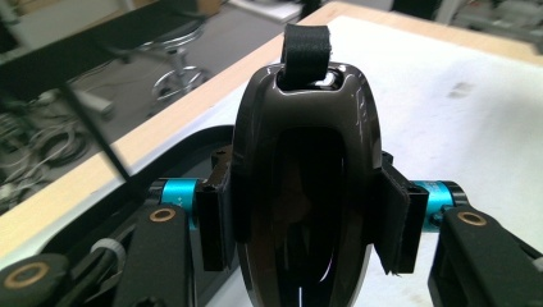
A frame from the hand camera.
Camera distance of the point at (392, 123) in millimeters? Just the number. 391
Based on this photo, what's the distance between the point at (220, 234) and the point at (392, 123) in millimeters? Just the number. 372
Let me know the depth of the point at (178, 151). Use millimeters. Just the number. 346
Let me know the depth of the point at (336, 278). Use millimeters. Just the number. 81
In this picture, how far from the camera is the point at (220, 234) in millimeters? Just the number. 73
